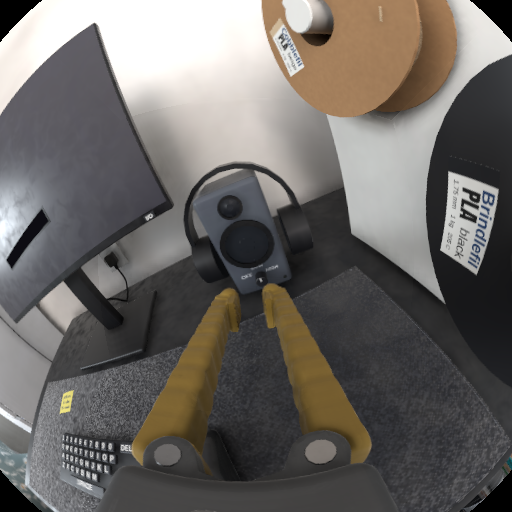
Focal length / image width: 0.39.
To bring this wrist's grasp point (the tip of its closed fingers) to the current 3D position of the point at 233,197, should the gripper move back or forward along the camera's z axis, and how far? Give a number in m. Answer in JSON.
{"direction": "forward", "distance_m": 0.023}

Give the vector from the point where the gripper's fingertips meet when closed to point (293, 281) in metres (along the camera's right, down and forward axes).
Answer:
(0.069, -0.013, 0.108)

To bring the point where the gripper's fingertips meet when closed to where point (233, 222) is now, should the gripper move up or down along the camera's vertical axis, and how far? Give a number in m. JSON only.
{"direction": "up", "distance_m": 0.102}

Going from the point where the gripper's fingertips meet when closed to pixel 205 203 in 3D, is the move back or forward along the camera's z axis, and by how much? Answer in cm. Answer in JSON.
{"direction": "forward", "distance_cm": 2.8}

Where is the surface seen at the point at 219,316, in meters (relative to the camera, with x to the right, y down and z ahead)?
(-0.031, 0.052, 0.164)

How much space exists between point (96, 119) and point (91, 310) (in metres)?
0.40

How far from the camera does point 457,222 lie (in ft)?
0.27

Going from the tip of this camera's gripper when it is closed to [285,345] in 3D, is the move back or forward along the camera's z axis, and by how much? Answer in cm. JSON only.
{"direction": "back", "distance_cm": 10.9}

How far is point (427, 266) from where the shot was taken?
19.1 centimetres

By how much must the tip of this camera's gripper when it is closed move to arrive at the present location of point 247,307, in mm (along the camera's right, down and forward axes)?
(-9, 29, 98)

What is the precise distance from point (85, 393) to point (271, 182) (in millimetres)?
715

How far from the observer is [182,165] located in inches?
18.47

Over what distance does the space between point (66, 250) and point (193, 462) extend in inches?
14.22

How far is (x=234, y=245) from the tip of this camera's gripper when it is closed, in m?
0.10

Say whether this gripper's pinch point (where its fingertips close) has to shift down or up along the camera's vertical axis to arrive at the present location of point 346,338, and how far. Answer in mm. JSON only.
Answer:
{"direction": "down", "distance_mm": 45}

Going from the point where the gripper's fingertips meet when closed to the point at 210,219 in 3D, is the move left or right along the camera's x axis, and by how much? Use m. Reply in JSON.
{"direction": "left", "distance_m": 0.057}

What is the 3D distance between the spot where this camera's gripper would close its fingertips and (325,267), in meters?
0.17

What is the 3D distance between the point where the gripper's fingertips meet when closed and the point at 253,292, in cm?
12.3

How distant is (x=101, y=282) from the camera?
55.2 cm

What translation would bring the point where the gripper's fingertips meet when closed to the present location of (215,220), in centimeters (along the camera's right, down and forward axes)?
(-5.1, -10.5, 4.3)
